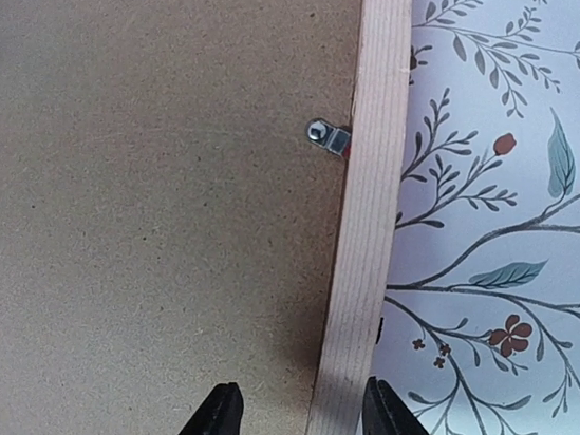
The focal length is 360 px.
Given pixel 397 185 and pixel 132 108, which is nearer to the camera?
pixel 397 185

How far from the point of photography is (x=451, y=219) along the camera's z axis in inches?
4.51

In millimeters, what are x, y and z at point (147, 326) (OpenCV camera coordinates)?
(-55, 42, 128)

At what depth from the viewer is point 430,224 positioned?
11.7 cm

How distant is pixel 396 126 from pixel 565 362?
10.9cm

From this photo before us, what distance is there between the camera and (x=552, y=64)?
105 millimetres

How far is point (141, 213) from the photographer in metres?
0.130

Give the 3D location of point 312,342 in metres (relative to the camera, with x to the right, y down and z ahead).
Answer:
(0.007, 0.042, 0.115)

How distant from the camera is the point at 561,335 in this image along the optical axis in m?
0.101

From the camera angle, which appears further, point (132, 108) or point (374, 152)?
point (132, 108)

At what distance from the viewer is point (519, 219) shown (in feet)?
0.355

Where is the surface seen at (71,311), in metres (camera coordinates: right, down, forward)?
(-0.098, 0.042, 0.137)

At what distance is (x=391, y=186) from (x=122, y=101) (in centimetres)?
11.2

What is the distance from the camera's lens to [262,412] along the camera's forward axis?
0.119 meters

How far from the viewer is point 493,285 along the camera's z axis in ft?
0.359

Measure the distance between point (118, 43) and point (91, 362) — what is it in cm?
14.3

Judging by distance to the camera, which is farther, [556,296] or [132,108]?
[132,108]

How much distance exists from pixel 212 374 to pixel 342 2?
0.480ft

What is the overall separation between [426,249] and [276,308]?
55 mm

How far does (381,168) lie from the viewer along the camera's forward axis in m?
0.108

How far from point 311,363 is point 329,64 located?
10.3 centimetres
